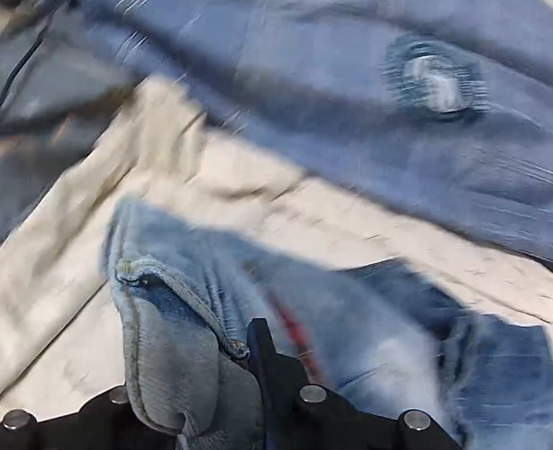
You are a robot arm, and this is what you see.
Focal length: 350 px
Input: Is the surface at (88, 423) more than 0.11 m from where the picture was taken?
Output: Nope.
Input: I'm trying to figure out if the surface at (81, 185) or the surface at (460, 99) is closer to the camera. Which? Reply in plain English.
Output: Between the surface at (81, 185) and the surface at (460, 99), the one that comes first in depth is the surface at (81, 185).
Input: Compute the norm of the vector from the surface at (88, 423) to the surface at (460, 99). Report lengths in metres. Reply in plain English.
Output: The surface at (460, 99) lies at a distance from the surface at (88, 423) of about 0.491 m.
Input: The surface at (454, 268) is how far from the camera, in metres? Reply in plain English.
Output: The estimated depth of the surface at (454, 268) from the camera is 0.359 m.
